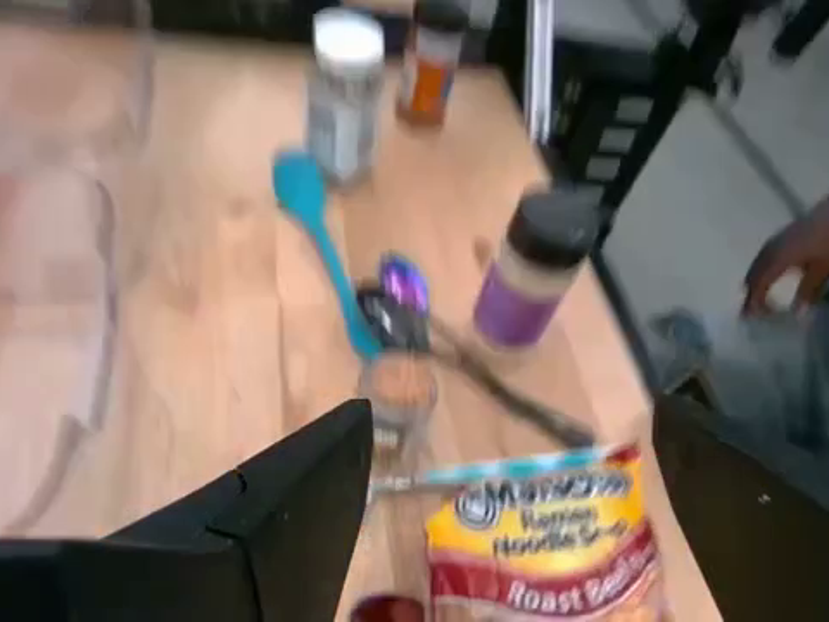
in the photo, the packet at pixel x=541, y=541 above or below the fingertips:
Below.
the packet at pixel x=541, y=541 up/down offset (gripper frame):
12 cm down.
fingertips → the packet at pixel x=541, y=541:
16 cm.
